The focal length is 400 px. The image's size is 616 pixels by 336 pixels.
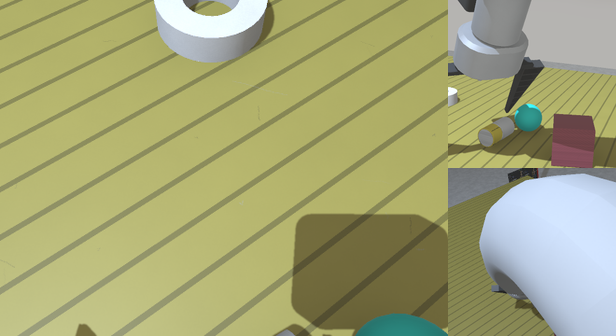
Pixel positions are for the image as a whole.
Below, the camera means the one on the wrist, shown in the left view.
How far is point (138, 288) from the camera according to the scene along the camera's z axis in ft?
0.558

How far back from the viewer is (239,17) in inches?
8.40

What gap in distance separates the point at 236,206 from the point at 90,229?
0.067 meters

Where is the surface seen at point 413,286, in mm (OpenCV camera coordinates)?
(81, 51, 177)

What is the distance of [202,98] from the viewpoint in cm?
21.3

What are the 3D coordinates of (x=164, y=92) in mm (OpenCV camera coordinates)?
(-32, -40, 213)

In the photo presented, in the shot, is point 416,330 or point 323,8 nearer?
point 416,330

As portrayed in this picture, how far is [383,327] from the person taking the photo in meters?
0.141

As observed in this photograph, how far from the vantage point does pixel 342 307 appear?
17.2 cm

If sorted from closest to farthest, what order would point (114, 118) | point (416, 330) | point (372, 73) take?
1. point (416, 330)
2. point (114, 118)
3. point (372, 73)

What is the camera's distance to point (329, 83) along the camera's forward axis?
221 mm

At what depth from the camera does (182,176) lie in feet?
0.635

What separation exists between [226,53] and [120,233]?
11.0cm

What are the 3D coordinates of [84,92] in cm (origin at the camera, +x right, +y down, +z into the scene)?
(-7.4, -4.0, 21.1)

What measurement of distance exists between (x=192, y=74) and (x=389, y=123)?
107mm

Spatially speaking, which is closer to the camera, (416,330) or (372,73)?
(416,330)

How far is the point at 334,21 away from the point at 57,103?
164 mm

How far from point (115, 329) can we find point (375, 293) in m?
0.110

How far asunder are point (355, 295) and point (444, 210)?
61 millimetres

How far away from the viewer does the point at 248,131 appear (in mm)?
206

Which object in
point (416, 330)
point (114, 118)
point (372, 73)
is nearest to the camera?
point (416, 330)

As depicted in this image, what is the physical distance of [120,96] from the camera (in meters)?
0.211
